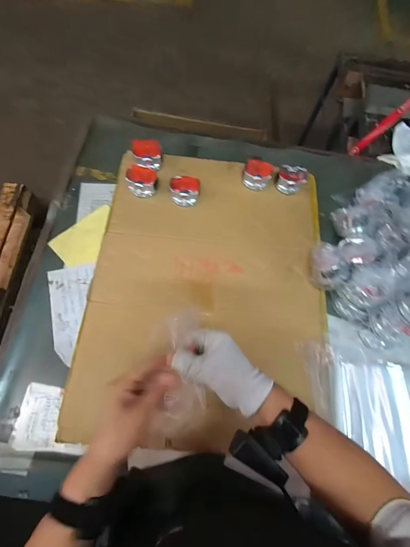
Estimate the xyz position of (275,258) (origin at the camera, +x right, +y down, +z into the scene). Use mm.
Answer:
(161, -34, 596)

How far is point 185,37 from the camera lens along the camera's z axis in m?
1.697

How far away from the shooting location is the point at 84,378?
1.619 ft

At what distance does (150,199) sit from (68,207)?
0.618 feet

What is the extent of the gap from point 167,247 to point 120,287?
13.6 centimetres

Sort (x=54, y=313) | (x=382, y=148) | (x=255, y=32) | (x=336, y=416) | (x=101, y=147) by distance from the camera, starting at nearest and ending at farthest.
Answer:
1. (x=336, y=416)
2. (x=54, y=313)
3. (x=101, y=147)
4. (x=382, y=148)
5. (x=255, y=32)

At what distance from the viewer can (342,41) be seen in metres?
1.814

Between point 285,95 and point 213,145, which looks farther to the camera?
point 285,95

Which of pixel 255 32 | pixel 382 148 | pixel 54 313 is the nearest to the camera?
pixel 54 313

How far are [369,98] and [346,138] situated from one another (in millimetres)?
149

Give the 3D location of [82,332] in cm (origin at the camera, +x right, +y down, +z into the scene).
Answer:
(-24.1, 11.8, 51.6)

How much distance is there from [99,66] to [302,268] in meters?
2.052

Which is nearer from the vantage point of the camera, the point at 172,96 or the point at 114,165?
the point at 114,165

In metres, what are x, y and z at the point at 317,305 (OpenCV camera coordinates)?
(0.241, 0.070, 0.559)

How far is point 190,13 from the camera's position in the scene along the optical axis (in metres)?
1.641

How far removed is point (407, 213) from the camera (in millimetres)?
520

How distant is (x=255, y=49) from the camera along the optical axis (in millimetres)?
1738

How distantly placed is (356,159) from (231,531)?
880 mm

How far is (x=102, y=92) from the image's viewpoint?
1.828 meters

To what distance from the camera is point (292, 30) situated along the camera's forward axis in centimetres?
169.9

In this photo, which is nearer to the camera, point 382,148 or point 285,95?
point 382,148

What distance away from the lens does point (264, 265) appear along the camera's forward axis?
58.6 cm

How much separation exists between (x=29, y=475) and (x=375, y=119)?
3.871 ft
